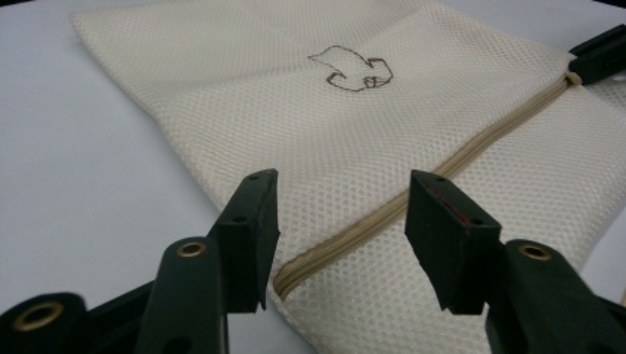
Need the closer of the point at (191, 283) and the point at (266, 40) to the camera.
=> Comparing the point at (191, 283) with the point at (266, 40), the nearer to the camera is the point at (191, 283).
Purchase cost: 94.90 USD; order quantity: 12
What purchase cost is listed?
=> 94.90 USD
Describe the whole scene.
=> A white mesh bag with a tan zipper and a small dark line design lies flat on a pale surface. Black gripper fingers reach in from the bottom of the view, and another black object is at the upper right edge.
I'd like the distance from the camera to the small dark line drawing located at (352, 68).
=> Seen from the camera, the small dark line drawing located at (352, 68) lies at a depth of 26.6 centimetres.
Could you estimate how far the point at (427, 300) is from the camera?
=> Judging by eye, the point at (427, 300) is 13.2 centimetres from the camera.
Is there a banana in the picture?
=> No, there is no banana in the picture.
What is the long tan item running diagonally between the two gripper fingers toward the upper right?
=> It is a zipper.
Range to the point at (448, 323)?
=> The distance between the lens and the point at (448, 323) is 12.4 centimetres.
